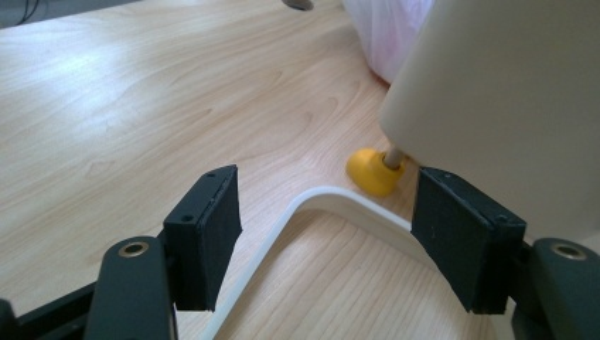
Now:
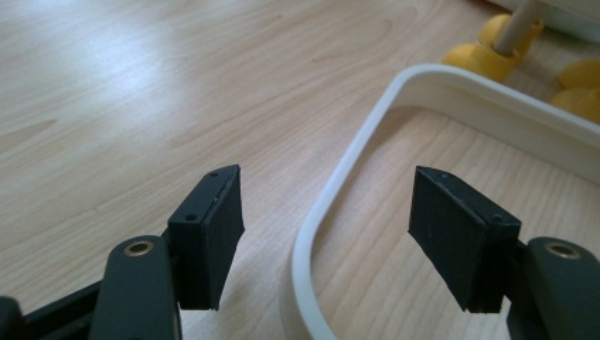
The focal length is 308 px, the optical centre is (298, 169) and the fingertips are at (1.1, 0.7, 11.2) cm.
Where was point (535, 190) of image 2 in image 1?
[405, 290]
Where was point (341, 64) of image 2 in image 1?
[259, 165]
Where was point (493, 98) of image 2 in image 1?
[373, 215]
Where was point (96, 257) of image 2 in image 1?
out of view
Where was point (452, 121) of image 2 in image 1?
[347, 223]
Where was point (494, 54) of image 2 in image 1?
[384, 167]
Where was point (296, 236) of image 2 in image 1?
out of view
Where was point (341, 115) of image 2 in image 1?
[250, 222]
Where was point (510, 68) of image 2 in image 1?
[395, 180]
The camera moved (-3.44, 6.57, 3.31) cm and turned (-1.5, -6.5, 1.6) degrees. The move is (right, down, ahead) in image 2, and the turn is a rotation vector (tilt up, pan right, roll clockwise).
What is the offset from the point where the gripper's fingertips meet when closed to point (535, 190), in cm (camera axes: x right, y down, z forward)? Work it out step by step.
Same point in image 1: (405, 290)
Lens distortion: small
Without the rotation = (405, 290) rotated by (1.5, 6.5, -1.6) degrees = (448, 283)
Parallax in y = 283 - 190 = 93 px
Pixels from centre = 283 - 169 = 114 px
Depth = (focal length * move down - pixels from centre * move ahead) / parallax = (308 * 6.57 - 114 * 3.31) / 93 = (2023.56 - 377.34) / 93 = 1646.22 / 93 = 17.7 cm
Right of the camera ~ 13.8 cm
Down from the camera ~ 1.2 cm
Offset = (right, down, depth) - fingertips = (13.8, 1.2, 17.7) - (1.1, 0.7, 11.2) = (12.7, 0.5, 6.5) cm
Between the fingers? no
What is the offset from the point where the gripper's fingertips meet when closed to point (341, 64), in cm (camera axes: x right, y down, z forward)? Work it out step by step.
Same point in image 1: (259, 165)
Lens distortion: small
Without the rotation = (259, 165) rotated by (1.5, 6.5, -1.6) degrees = (294, 158)
Parallax in y = 158 - 64 = 94 px
Pixels from centre = 158 - 169 = -11 px
Depth = (focal length * move down - pixels from centre * move ahead) / parallax = (308 * 6.57 - (-11) * 3.31) / 94 = (2023.56 - (-36.41)) / 94 = 2059.97 / 94 = 21.9 cm
Right of the camera = (x - centre x) * depth / focal length = (341 - 298) * 21.9 / 308 = 3.1 cm
Down from the camera = (y - centre y) * depth / focal length = (64 - 169) * 21.9 / 308 = -7.5 cm
Offset = (right, down, depth) - fingertips = (3.1, -7.5, 21.9) - (1.1, 0.7, 11.2) = (2.0, -8.2, 10.7) cm
Between the fingers? no
